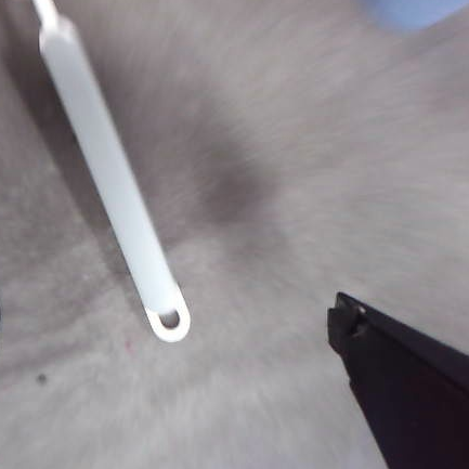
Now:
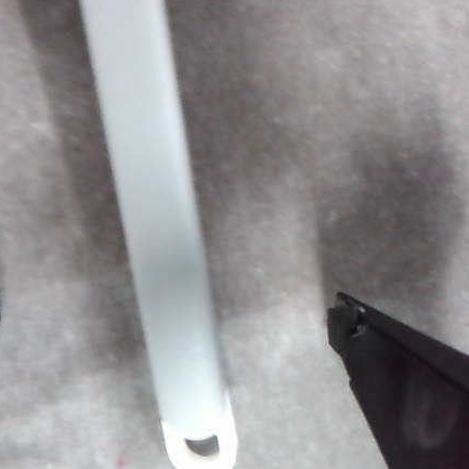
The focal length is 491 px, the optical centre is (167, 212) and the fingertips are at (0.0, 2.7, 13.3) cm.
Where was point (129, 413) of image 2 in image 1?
[127, 313]
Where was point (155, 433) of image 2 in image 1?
[144, 323]
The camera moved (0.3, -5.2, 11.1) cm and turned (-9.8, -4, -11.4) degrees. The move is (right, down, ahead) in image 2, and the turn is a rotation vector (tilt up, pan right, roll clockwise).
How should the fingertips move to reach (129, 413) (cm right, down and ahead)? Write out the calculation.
Match in image 1: (127, 313)
Lens distortion: small
With the camera's turn undone = (127, 313) rotated by (9.8, 4, 11.4) degrees = (151, 222)
Disparity in y = 222 - 413 = -191 px
Pixels from centre = 222 - 212 = 10 px
Depth = (focal length * move down - pixels from centre * move ahead) / disparity = (491 * (-5.2) - 10 * 11.1) / (-191) = (-2553.2 - 111) / (-191) = -2664.2 / (-191) = 13.9 cm
Right of the camera = (x - centre x) * depth / focal length = (129 - 167) * 13.9 / 491 = -1.1 cm
Down from the camera = (y - centre y) * depth / focal length = (413 - 212) * 13.9 / 491 = 5.7 cm
Offset = (right, down, depth) - fingertips = (-1.1, 5.7, 13.9) - (0.0, 2.7, 13.3) = (-1.1, 3.0, 0.6) cm
Is that point where the fingertips would close? no
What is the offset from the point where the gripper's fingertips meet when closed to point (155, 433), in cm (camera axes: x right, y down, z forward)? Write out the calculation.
Match in image 1: (144, 323)
Lens distortion: small
With the camera's turn undone = (144, 323) rotated by (9.8, 4, 11.4) degrees = (166, 234)
Disparity in y = 234 - 433 = -199 px
Pixels from centre = 234 - 212 = 22 px
Depth = (focal length * move down - pixels from centre * move ahead) / disparity = (491 * (-5.2) - 22 * 11.1) / (-199) = (-2553.2 - 244.2) / (-199) = -2797.4 / (-199) = 14.1 cm
Right of the camera = (x - centre x) * depth / focal length = (155 - 167) * 14.1 / 491 = -0.3 cm
Down from the camera = (y - centre y) * depth / focal length = (433 - 212) * 14.1 / 491 = 6.3 cm
Offset = (right, down, depth) - fingertips = (-0.3, 6.3, 14.1) - (0.0, 2.7, 13.3) = (-0.3, 3.6, 0.8) cm
Is that point where the fingertips would close? no
